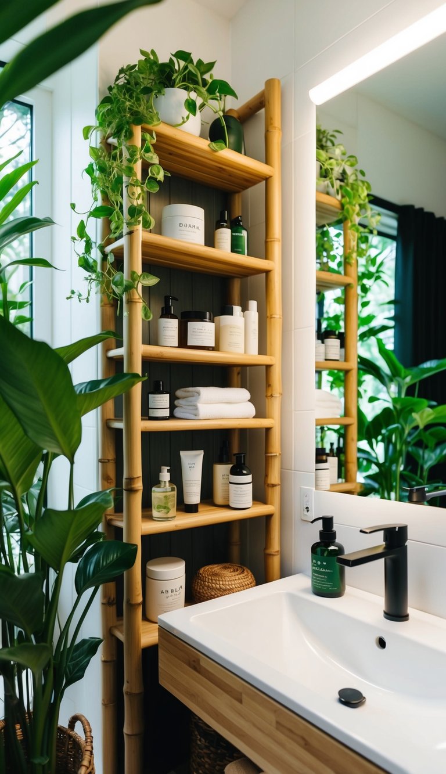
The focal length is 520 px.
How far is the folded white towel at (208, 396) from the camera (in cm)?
140.4
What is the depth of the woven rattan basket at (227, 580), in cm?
137.1
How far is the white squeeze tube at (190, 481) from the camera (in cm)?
139.5
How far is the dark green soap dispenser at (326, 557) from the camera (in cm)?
122.0
